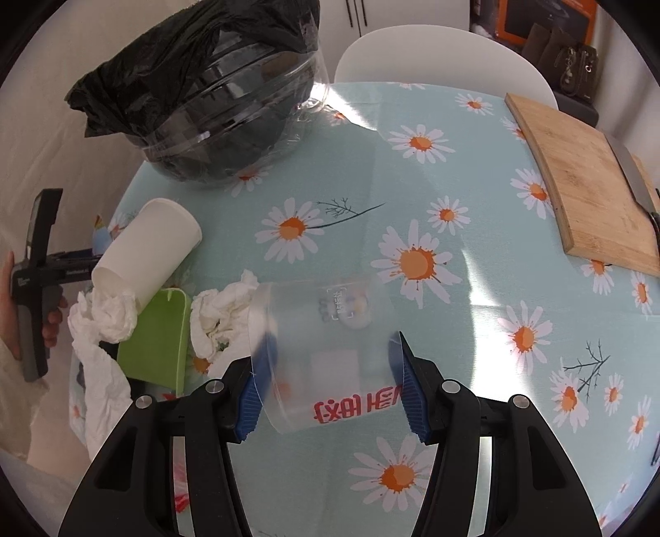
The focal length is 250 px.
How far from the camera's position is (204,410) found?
63 mm

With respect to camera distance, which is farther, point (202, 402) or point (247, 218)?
point (247, 218)

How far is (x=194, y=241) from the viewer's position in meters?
0.207

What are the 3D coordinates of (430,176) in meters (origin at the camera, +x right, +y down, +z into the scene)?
(0.092, -0.090, 0.206)

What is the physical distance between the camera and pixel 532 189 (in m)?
0.181

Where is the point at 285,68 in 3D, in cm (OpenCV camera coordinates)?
(-3.6, -16.7, 15.4)

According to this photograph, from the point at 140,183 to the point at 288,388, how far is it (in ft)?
1.362

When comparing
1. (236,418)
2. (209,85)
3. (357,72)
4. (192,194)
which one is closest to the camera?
(236,418)

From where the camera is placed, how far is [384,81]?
1.051 feet

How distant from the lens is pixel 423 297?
0.170 m

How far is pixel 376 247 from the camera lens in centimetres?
19.0

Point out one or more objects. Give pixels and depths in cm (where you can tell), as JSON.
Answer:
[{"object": "wooden cutting board", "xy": [585, 186]}, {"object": "black bag", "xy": [214, 111], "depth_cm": 15.1}, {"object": "green packet", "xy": [156, 338], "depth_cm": 18.3}, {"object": "white paper cup", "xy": [148, 252], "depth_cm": 16.3}, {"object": "daisy-print tablecloth", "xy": [413, 173], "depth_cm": 21.0}, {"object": "knife", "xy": [635, 181]}]

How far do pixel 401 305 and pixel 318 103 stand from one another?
25.8 cm

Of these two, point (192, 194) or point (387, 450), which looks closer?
point (387, 450)

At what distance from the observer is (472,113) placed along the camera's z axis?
0.232m

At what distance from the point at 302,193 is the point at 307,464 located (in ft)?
0.732

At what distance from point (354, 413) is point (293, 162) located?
0.233m

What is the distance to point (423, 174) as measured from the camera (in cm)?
20.7
